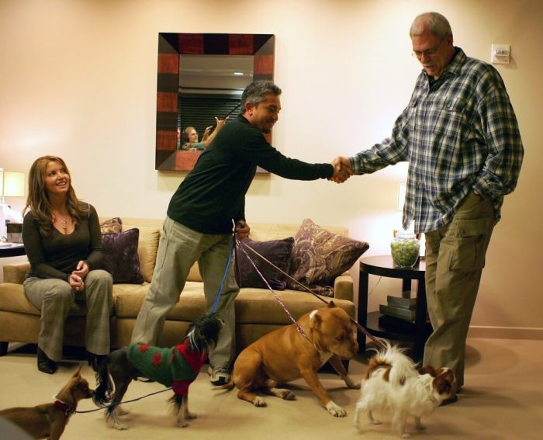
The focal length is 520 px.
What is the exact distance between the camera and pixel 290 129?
12.8 feet

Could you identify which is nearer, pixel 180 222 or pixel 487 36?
pixel 180 222

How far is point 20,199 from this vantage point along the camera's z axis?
13.5 feet

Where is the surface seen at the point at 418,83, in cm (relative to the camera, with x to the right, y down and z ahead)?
(74, -68, 262)

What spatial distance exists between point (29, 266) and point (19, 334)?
0.43 meters

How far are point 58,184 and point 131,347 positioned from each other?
1248 mm

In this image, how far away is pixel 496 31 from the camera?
376 cm

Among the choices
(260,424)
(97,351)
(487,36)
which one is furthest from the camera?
(487,36)

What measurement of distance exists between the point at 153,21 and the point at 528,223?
3.14 m

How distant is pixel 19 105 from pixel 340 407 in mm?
3258

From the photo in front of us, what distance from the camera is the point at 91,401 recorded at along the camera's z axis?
2.43 metres

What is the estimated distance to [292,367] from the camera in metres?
2.49

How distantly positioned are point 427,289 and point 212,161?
4.04ft

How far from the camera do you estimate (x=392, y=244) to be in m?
3.33

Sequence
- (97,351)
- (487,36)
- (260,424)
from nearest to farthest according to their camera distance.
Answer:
(260,424) → (97,351) → (487,36)

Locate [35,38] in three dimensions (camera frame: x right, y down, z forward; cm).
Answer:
(-180, -138, 399)

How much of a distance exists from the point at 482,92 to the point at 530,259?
196 centimetres

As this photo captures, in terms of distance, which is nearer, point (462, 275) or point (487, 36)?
point (462, 275)

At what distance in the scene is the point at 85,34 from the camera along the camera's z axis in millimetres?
3963

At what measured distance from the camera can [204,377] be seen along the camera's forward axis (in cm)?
283

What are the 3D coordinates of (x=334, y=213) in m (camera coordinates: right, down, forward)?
(0.47, -0.05, 3.93)

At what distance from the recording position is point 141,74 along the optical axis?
3.95 m

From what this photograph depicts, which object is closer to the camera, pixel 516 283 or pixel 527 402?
pixel 527 402
